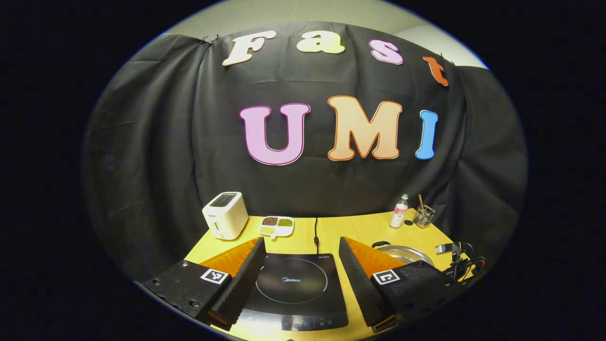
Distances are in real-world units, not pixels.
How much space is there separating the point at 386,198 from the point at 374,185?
11.6 centimetres

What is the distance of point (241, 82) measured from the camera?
19.22 inches

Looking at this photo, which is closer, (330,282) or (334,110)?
(330,282)

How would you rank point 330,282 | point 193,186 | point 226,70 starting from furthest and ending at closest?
point 193,186 → point 226,70 → point 330,282

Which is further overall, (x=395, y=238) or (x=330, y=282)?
(x=395, y=238)

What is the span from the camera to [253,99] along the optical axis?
513mm

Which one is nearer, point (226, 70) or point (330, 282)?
point (330, 282)

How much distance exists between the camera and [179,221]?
20.48 inches

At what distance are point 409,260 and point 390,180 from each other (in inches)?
16.59

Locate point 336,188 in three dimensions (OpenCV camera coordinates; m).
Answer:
(0.140, 0.070, 0.635)

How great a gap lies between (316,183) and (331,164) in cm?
11.1

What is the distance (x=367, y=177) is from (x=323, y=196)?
21.3 centimetres

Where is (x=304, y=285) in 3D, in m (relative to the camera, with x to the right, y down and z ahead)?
(0.001, 0.324, 0.290)

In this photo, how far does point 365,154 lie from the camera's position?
0.570 meters

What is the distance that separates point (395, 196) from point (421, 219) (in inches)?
7.80

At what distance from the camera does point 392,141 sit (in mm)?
551

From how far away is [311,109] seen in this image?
1.703 ft

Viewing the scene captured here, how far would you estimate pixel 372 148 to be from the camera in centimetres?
56.4

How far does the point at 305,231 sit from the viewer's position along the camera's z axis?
23.18 inches

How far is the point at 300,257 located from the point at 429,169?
2.520 ft

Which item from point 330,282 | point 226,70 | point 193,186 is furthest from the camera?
point 193,186

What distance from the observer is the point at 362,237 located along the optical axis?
53.2 centimetres

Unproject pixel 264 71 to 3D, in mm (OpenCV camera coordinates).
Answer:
(-161, -477, 469)
